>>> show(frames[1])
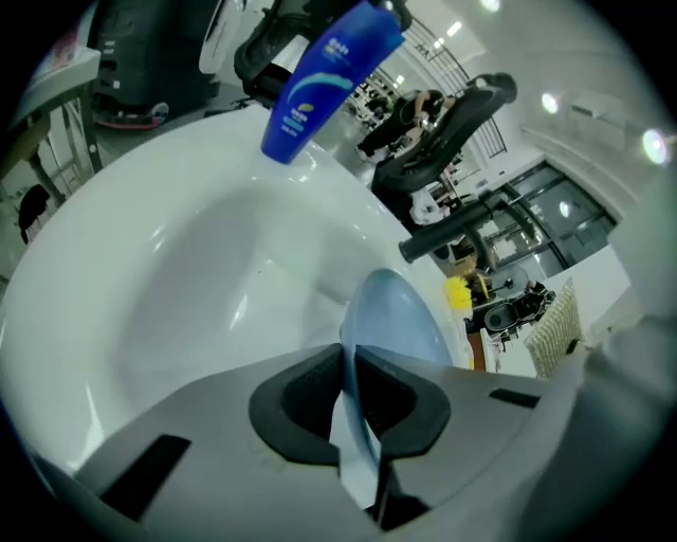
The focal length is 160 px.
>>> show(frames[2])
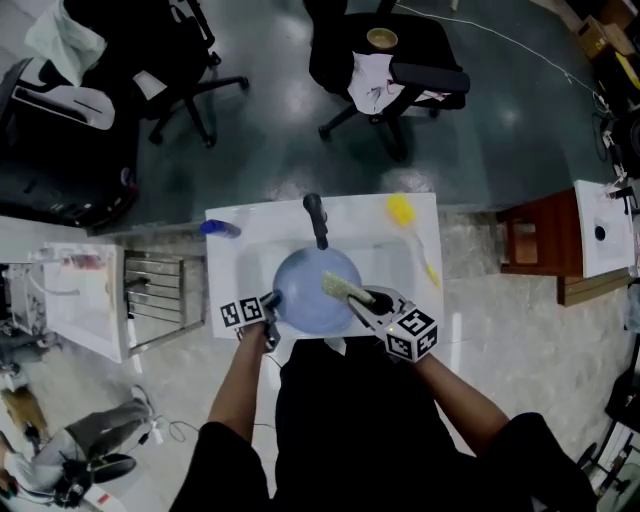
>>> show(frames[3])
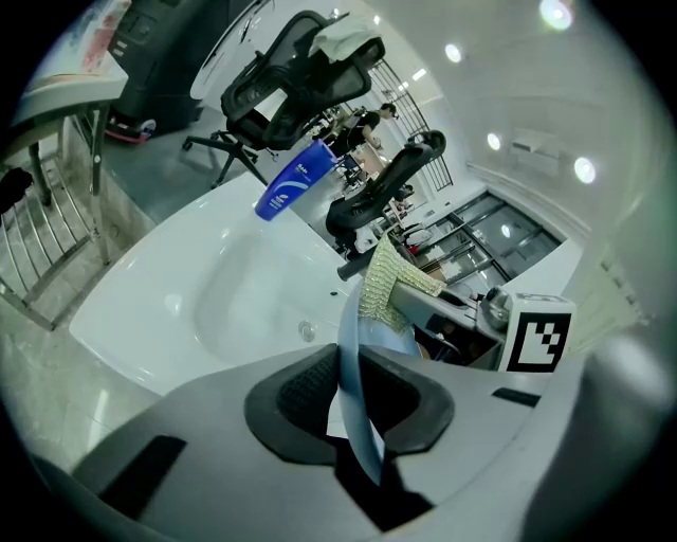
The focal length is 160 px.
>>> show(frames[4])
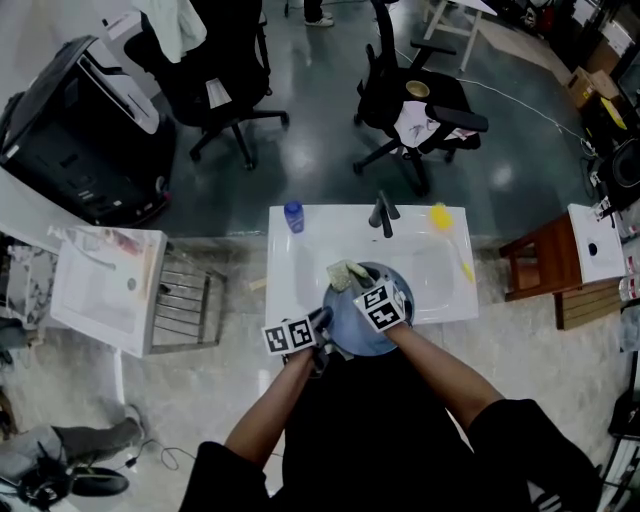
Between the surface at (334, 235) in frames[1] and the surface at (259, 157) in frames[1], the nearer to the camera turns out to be the surface at (259, 157) in frames[1].
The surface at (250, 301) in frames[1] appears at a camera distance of 0.18 meters.
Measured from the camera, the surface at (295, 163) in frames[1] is 0.17 meters away.
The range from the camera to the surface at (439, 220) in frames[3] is 5.07 meters.
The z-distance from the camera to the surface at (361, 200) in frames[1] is 0.24 meters.
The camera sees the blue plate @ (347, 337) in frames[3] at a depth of 0.11 meters.
